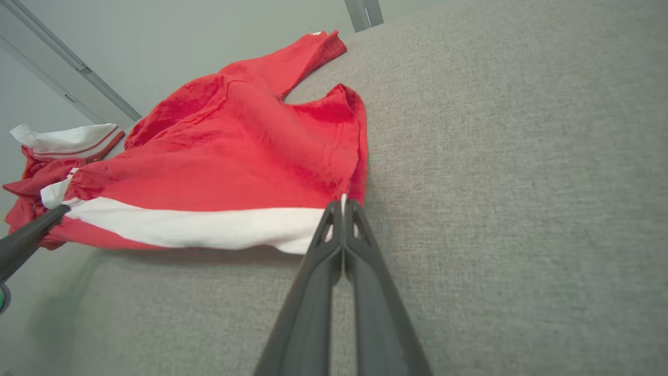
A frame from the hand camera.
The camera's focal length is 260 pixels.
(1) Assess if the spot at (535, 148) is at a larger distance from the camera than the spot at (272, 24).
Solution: No
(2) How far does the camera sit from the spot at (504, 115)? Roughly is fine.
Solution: The spot at (504, 115) has a depth from the camera of 15 centimetres.
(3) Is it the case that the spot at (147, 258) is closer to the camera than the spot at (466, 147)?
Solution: No
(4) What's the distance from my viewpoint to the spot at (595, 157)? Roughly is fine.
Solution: The distance from the camera to the spot at (595, 157) is 11 centimetres.
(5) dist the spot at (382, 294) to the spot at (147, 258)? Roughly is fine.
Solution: The spot at (382, 294) and the spot at (147, 258) are 22 centimetres apart.
